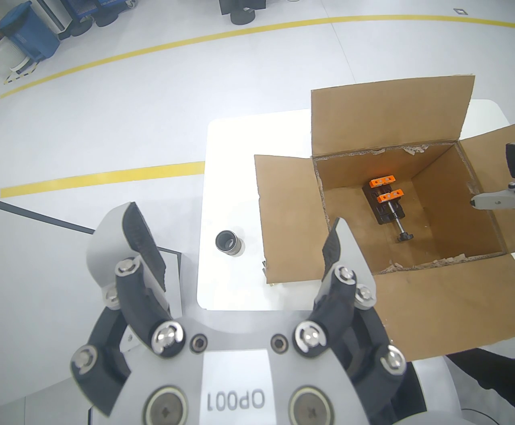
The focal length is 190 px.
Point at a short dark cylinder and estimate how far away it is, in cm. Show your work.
Location: (228, 242)
Opposite edges: (221, 251), (236, 235)
Apparent size = sqrt((236 - 221)^2 + (251 - 235)^2) = 22 px
Physical size ≈ 4.8 cm
Depth = focal length * physical size / apparent size = 190 * 4.8 / 22 = 41.5 cm
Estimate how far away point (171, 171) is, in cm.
133.2
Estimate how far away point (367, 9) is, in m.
1.714
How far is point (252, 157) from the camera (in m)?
0.591
